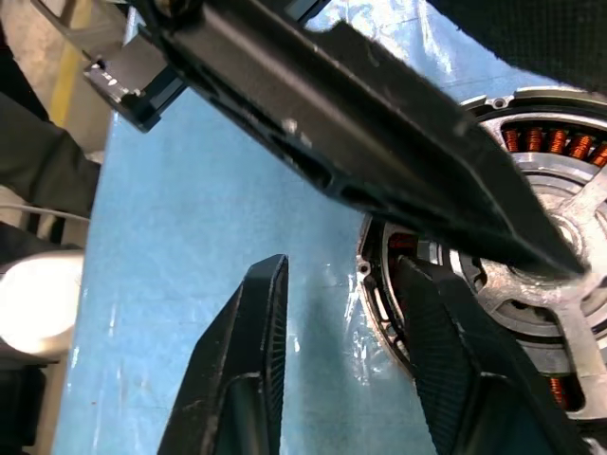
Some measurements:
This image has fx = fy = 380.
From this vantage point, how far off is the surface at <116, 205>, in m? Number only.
0.181
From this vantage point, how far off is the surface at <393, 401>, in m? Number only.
0.124
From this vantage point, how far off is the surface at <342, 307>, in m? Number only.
0.137
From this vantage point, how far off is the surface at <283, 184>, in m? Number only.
0.160
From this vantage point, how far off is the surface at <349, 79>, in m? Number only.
0.055
